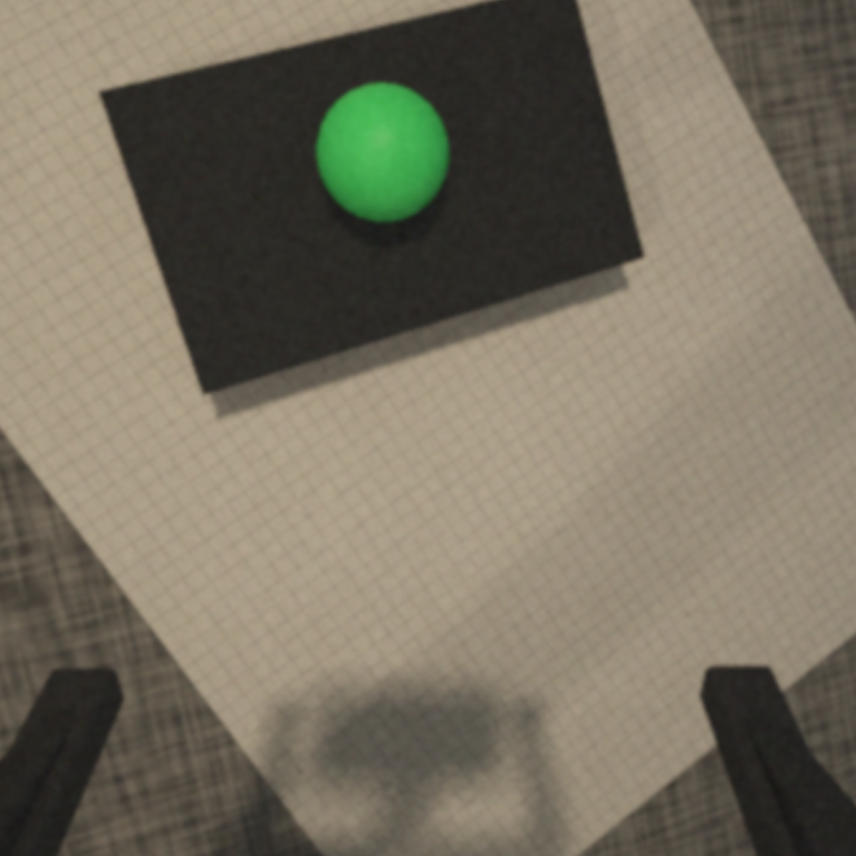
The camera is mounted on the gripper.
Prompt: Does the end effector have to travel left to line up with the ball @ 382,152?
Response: Yep

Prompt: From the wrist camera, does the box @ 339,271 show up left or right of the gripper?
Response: Left

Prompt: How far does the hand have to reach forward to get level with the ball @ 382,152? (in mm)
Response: ~241 mm

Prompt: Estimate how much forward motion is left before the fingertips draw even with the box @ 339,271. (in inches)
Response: ~10.6 in

